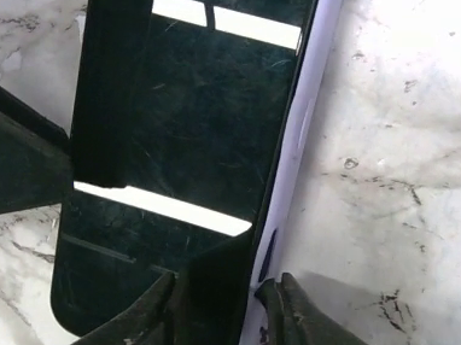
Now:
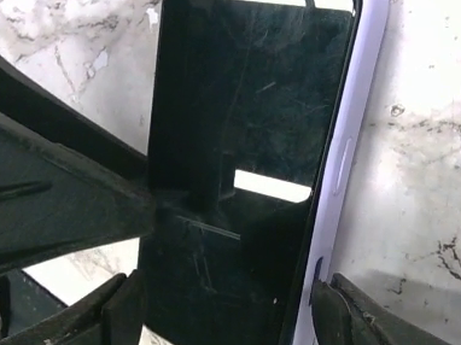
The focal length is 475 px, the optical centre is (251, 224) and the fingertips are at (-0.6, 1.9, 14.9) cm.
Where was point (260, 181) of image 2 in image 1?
[195, 211]
